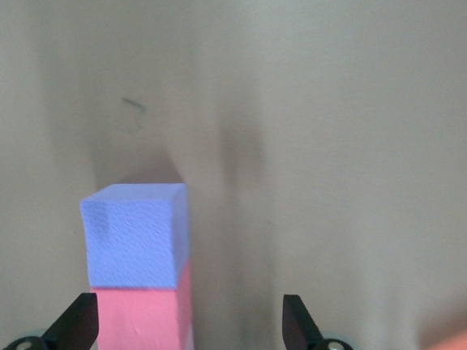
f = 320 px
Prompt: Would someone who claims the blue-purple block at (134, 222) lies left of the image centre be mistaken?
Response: No

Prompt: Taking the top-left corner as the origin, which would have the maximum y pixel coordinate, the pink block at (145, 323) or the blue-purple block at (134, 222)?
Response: The pink block

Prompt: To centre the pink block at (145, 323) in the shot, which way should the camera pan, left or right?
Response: Left

